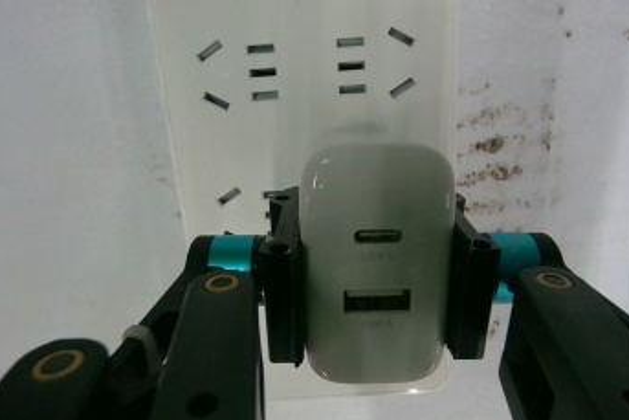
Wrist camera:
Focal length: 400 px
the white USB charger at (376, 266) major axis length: 0.056 m
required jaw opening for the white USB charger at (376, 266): 0.032 m
